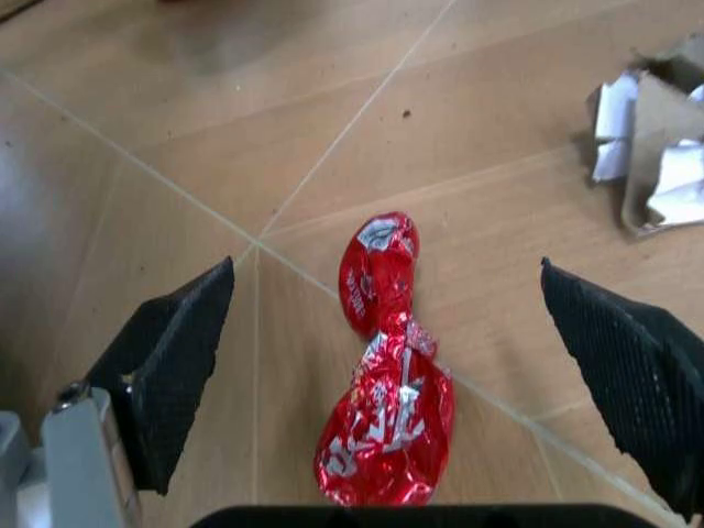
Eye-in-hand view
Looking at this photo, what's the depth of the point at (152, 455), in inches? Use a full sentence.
From the viewpoint of this photo, the point at (152, 455) is 2.8in away.

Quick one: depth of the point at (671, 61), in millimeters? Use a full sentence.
Seen from the camera, the point at (671, 61) lies at a depth of 271mm.

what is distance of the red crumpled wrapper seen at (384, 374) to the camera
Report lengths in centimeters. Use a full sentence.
Looking through the camera, the red crumpled wrapper seen at (384, 374) is about 16.0cm away.

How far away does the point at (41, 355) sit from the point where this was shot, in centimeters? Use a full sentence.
The z-distance from the camera to the point at (41, 355) is 26.1cm.

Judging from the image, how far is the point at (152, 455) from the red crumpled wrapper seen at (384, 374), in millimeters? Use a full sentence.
The estimated distance from the red crumpled wrapper seen at (384, 374) to the point at (152, 455) is 105mm.

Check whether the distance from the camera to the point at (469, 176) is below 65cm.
yes

